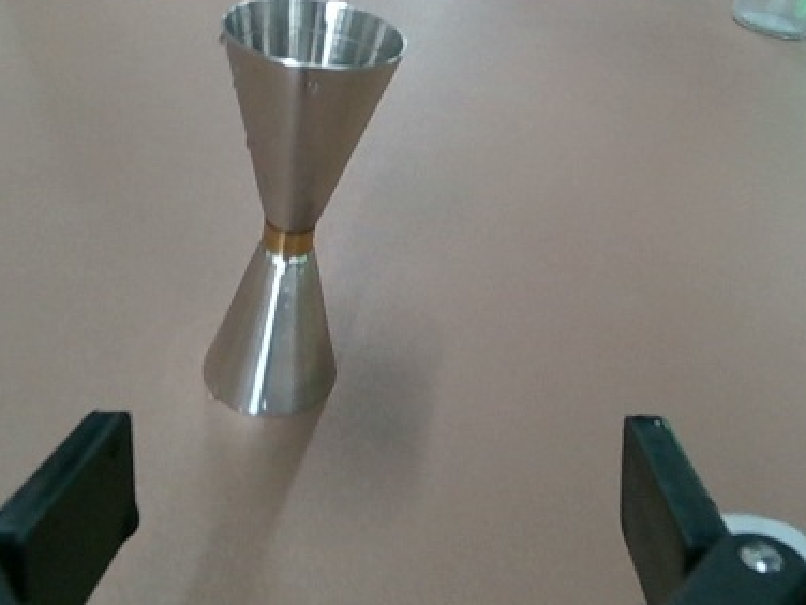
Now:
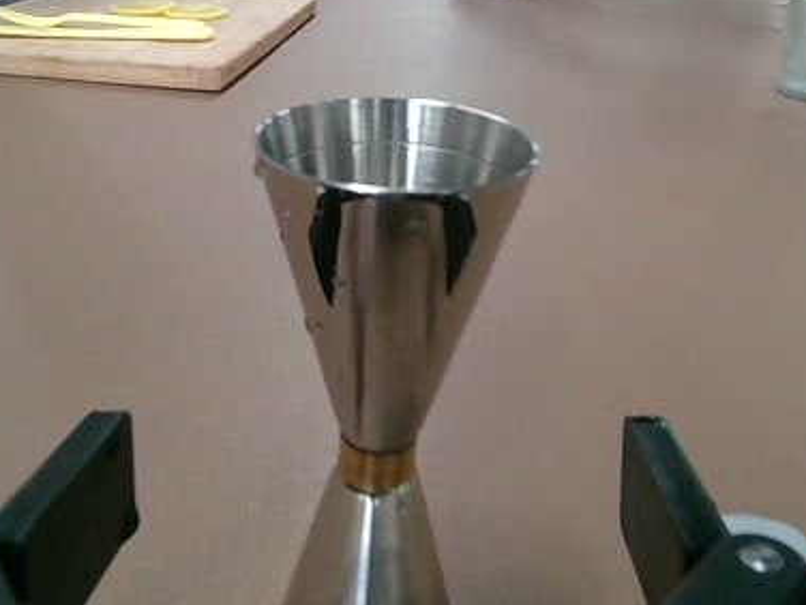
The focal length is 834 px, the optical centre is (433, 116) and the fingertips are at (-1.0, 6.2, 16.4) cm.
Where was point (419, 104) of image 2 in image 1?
[335, 6]
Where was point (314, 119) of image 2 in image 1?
[263, 9]
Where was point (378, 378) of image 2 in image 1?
[289, 183]
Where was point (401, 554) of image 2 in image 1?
[297, 298]
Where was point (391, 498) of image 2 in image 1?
[294, 264]
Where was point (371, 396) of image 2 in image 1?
[284, 195]
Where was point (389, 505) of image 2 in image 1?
[292, 267]
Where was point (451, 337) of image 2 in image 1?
[340, 165]
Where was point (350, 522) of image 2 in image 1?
[267, 272]
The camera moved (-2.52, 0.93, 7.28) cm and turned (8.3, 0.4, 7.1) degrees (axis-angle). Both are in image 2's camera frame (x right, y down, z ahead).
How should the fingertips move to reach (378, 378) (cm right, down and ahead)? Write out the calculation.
Same point in image 1: (289, 183)
Lens distortion: small
Corrected for the turn = (289, 183) rotated by (-8.3, -0.4, -7.1) degrees = (297, 325)
Shift in x = 297 − 378 = -81 px
Pixels from centre = 297 − 433 = -136 px
Depth = (focal length × move right − pixels from centre × move ahead) ÷ shift = (834 × (-2.52) − (-136) × 7.28) ÷ (-81) = (-2101.68 − (-990.08)) ÷ (-81) = -1111.6 ÷ (-81) = 13.7 cm
Right of the camera = (x − centre x) × depth ÷ focal length = (378 − 433) × 13.7 ÷ 834 = -0.9 cm
Down from the camera = (y − centre y) × depth ÷ focal length = (378 − 116) × 13.7 ÷ 834 = 4.3 cm
From the fingertips = (right, down, depth) − fingertips = (-0.9, 4.3, 13.7) − (-1.0, 6.2, 16.4) = (0.1, -1.9, -2.7) cm
If I closed now, would that point be between the fingertips? no
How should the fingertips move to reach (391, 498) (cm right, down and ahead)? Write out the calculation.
Same point in image 1: (294, 264)
Lens distortion: small
Corrected for the turn = (294, 264) rotated by (-8.3, -0.4, -7.1) degrees = (310, 410)
Shift in y = 410 − 498 = -88 px
Pixels from centre = 410 − 116 = 294 px
Depth = (focal length × move down − pixels from centre × move ahead) ÷ shift = (834 × 0.93 − 294 × 7.28) ÷ (-88) = (775.62 − 2140.32) ÷ (-88) = -1364.7 ÷ (-88) = 15.5 cm
Right of the camera = (x − centre x) × depth ÷ focal length = (391 − 433) × 15.5 ÷ 834 = -0.8 cm
Down from the camera = (y − centre y) × depth ÷ focal length = (498 − 116) × 15.5 ÷ 834 = 7.1 cm
From the fingertips = (right, down, depth) − fingertips = (-0.8, 7.1, 15.5) − (-1.0, 6.2, 16.4) = (0.2, 0.9, -0.9) cm
If I closed now, would that point be between the fingertips? yes
